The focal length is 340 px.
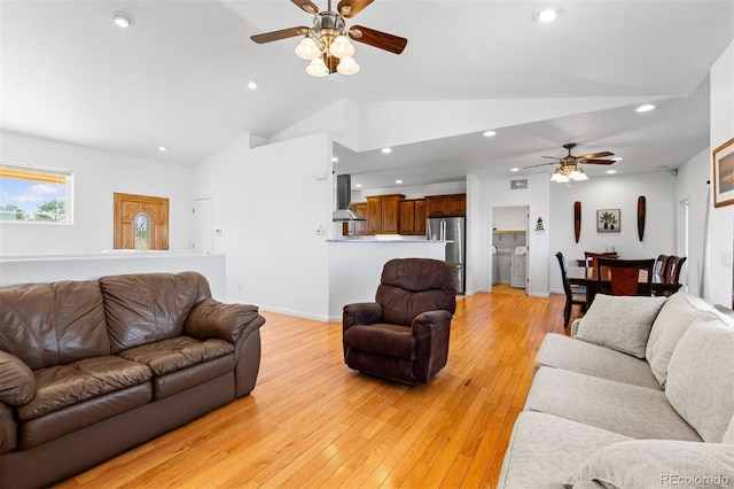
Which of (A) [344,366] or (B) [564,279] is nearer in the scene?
(A) [344,366]

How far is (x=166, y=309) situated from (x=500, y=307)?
515 cm

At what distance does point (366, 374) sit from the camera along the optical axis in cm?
292

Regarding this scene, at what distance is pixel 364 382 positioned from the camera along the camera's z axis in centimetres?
280

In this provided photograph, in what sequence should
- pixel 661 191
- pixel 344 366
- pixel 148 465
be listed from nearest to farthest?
pixel 148 465 < pixel 344 366 < pixel 661 191

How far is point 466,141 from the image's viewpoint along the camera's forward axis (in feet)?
15.8

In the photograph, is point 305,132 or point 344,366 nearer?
point 344,366

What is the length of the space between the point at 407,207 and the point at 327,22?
20.5 feet

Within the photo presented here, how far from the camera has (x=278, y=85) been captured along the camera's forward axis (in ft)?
14.8

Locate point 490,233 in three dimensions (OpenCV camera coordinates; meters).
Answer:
(2.74, -0.24, 7.46)

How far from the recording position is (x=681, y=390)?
1426 mm

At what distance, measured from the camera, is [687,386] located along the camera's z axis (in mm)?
1395

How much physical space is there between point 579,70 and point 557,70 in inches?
7.2

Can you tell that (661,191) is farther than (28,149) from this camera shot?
Yes

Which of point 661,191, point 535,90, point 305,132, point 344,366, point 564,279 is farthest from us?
point 661,191

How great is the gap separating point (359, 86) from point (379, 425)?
13.3 ft

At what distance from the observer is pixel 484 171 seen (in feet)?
22.3

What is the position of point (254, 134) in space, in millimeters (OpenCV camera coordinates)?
(-1964, -1904, 5840)

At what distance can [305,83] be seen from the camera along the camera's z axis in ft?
14.9

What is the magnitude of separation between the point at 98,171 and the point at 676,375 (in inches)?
299

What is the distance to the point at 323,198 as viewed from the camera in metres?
4.79

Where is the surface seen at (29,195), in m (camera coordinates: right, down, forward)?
(-5.17, -0.75, 5.14)

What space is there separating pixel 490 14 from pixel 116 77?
4165mm
